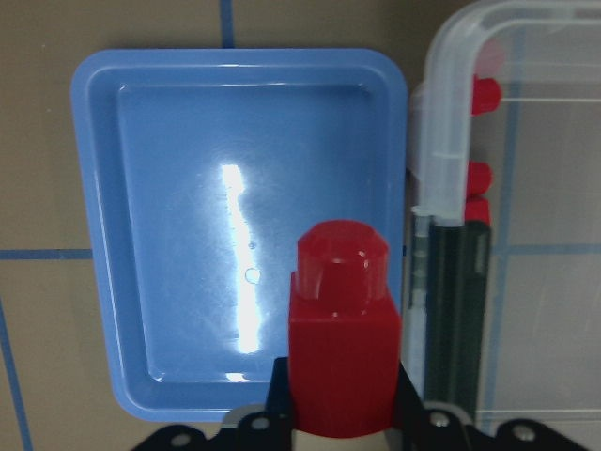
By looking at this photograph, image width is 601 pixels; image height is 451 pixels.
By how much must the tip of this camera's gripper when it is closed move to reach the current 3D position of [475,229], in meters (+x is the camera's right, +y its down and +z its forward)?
(0.072, -0.056, 0.053)

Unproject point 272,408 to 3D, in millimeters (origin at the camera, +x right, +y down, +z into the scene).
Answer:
(-8, 51, 122)

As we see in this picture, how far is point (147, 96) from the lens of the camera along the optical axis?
0.359 m

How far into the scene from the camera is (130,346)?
0.395 metres

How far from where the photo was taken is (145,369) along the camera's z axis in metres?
0.413

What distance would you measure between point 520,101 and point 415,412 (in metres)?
0.324

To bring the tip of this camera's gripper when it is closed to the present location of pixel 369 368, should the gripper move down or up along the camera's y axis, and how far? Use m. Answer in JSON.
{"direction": "up", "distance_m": 0.020}

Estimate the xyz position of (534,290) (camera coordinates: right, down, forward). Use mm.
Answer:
(214, 58, 401)

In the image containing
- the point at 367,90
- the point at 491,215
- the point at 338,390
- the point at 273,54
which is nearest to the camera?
the point at 338,390

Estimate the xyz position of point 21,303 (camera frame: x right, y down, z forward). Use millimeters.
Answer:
(-263, 72, 405)

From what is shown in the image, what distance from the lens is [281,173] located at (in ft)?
1.228

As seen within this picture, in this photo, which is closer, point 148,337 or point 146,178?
point 146,178

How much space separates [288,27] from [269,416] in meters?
0.312

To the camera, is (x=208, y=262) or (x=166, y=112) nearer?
(x=166, y=112)

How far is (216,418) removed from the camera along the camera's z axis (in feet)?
1.319

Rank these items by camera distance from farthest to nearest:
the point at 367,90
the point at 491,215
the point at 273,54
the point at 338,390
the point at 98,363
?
the point at 98,363, the point at 491,215, the point at 367,90, the point at 273,54, the point at 338,390

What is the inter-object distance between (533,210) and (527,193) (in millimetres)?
18

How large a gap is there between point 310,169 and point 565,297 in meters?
0.265

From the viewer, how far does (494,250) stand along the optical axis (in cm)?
39.1

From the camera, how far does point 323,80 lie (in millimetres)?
351

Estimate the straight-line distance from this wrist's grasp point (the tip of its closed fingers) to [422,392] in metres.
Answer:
0.097

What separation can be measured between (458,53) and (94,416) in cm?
45.5

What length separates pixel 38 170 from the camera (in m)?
0.375

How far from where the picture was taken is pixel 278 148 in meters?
0.369

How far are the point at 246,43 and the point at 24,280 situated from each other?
29.2cm

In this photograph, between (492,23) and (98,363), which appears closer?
(492,23)

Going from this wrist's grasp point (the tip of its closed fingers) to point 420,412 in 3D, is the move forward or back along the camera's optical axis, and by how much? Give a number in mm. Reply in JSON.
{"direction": "back", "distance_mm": 43}
